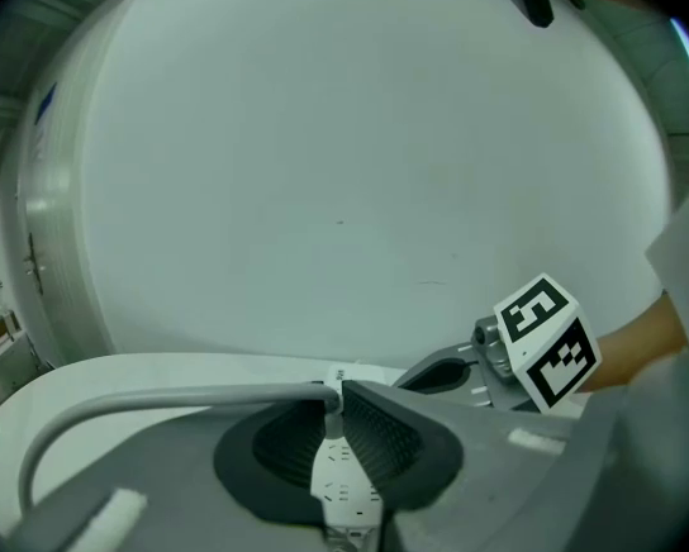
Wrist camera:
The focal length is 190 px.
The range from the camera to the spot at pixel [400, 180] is 26.8 cm.
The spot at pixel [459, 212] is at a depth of 28.4 cm.
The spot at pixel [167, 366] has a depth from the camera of 25.3 cm.
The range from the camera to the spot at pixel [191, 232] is 27.0 cm.
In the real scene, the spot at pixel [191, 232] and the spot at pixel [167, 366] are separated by 25.8 cm, point to point.
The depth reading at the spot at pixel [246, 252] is 28.6 cm.
